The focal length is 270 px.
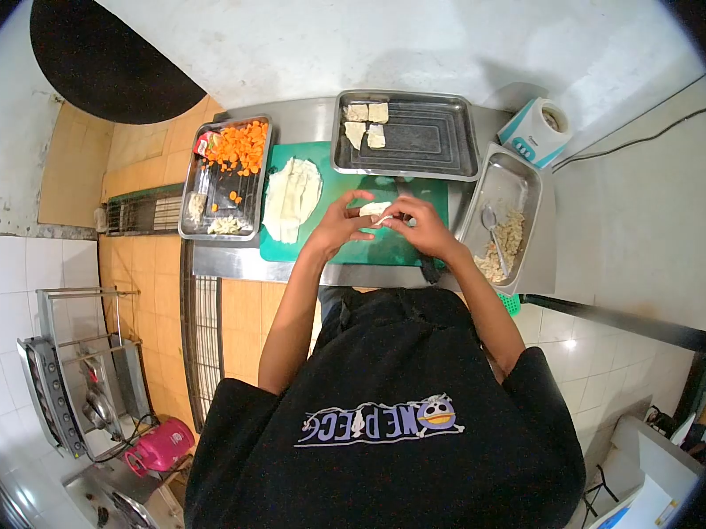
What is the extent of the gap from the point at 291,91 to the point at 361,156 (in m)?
0.27

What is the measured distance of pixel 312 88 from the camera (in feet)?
1.88

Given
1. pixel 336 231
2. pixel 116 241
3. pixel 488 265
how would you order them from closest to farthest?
pixel 336 231 → pixel 488 265 → pixel 116 241

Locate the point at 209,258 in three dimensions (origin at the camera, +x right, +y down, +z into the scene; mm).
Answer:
(-379, -16, 645)

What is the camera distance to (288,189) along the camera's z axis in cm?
62.2

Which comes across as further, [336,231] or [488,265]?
[488,265]

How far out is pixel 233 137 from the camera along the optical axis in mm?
641

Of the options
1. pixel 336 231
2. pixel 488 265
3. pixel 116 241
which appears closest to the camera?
pixel 336 231

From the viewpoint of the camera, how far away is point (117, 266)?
158.7 centimetres

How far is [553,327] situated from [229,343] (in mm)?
2014

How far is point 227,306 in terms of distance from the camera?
148.4 centimetres

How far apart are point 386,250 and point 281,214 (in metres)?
0.26

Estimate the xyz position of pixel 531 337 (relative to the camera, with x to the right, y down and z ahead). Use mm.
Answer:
(1083, 435, 1334)

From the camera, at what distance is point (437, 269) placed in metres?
0.57

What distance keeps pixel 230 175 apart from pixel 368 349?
587mm

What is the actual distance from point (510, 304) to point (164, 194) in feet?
7.57

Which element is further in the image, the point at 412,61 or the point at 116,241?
the point at 116,241

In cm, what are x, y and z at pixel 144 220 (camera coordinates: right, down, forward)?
(-153.7, -33.1, 154.5)

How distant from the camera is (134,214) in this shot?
157.2 cm

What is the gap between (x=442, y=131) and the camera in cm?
59.6

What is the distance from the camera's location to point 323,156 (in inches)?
24.22

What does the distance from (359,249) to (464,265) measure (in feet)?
0.81

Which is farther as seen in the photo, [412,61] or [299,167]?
[299,167]
